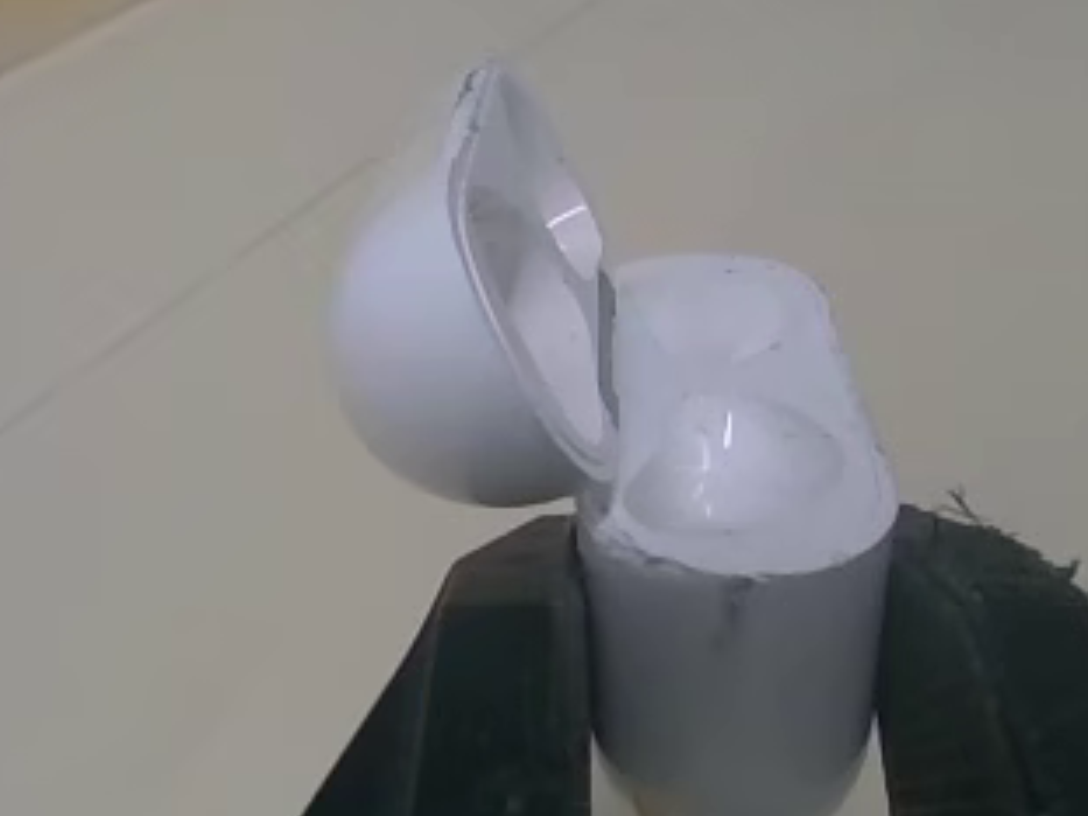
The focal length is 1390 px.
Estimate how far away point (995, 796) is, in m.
0.07
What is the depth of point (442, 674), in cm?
7.3
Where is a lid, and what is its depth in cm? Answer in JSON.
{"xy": [474, 295], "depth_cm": 8.2}
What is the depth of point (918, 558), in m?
0.08
